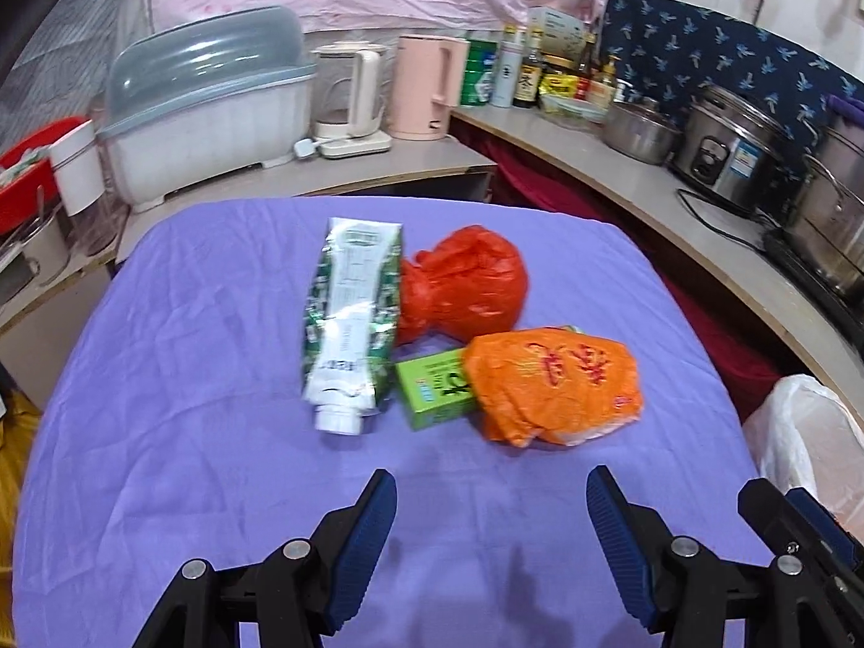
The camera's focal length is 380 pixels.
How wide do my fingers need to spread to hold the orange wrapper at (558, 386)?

8.1 centimetres

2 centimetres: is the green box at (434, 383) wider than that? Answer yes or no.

Yes

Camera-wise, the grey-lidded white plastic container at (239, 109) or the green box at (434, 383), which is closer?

The green box

